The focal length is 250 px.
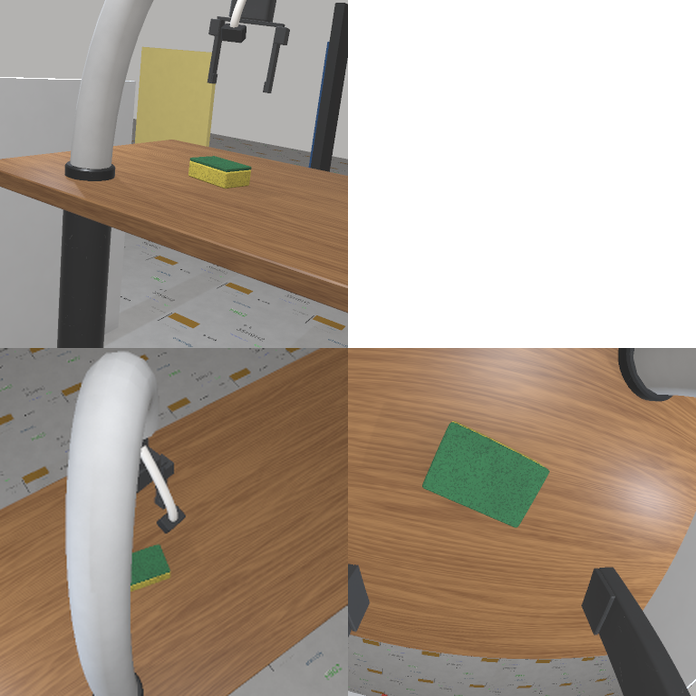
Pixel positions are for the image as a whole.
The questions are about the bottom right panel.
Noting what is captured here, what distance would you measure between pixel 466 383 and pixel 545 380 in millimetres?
81

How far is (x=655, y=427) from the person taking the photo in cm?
27.7

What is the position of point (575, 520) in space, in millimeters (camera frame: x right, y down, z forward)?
(66, -2, 304)

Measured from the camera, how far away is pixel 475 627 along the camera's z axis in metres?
0.35

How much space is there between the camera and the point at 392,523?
255 millimetres

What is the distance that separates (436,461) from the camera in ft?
0.67

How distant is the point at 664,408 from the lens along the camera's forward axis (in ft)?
0.88

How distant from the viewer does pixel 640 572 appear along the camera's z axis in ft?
1.23

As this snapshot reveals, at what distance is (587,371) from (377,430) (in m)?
0.23

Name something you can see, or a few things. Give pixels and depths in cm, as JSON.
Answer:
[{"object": "sponge", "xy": [484, 474], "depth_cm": 22.0}]

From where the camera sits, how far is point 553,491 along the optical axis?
0.28m

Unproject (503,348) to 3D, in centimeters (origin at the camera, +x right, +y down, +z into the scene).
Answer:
(-1.1, -17.1, 20.6)

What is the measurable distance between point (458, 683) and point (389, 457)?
5.781 feet

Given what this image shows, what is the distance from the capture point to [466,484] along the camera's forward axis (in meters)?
0.22
